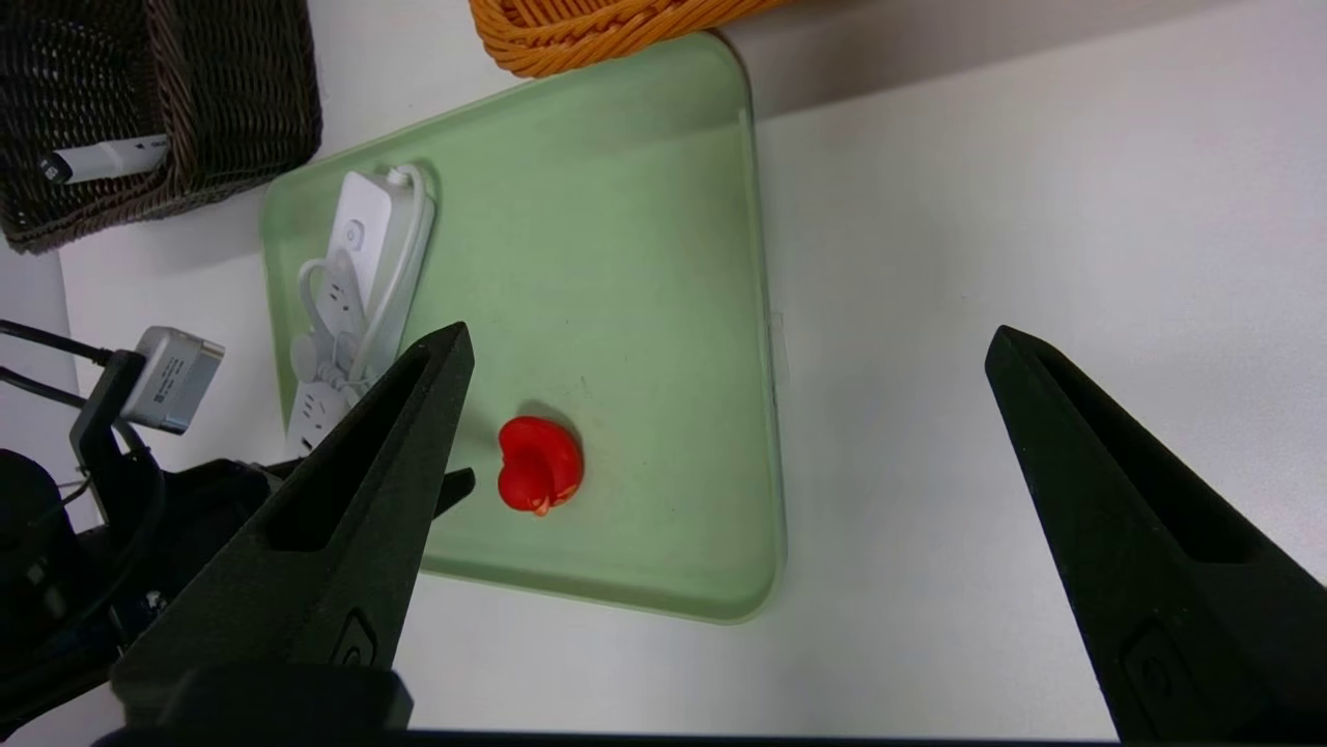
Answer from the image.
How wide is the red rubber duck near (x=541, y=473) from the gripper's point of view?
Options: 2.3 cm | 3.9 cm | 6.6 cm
3.9 cm

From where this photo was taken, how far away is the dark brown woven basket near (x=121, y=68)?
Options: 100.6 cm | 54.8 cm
54.8 cm

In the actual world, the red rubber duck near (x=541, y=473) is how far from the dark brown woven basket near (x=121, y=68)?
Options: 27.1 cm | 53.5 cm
53.5 cm

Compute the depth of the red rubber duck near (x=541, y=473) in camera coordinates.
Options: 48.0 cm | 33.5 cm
33.5 cm

